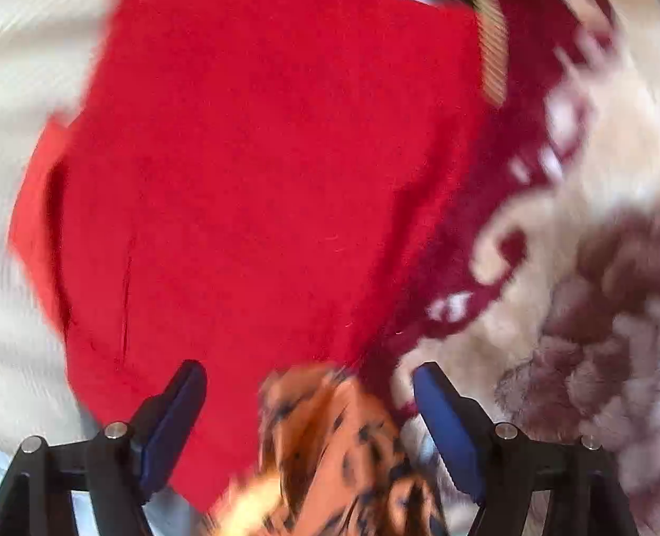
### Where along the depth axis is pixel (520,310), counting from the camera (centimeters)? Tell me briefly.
Relative to the camera, pixel (520,310) sits at a depth of 13.9 cm.

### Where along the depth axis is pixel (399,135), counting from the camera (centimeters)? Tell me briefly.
Relative to the camera, pixel (399,135) sits at a depth of 24.7 cm.

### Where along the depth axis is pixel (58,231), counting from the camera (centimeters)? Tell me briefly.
Relative to the camera, pixel (58,231) sits at a depth of 43.4 cm.

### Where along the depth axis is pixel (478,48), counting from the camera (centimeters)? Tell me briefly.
Relative to the camera, pixel (478,48) sits at a depth of 20.6 cm.

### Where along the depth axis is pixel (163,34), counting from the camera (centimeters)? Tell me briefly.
Relative to the camera, pixel (163,34) sits at a depth of 29.5 cm.

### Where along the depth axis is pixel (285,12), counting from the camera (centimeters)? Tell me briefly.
Relative to the camera, pixel (285,12) sits at a depth of 26.3 cm.

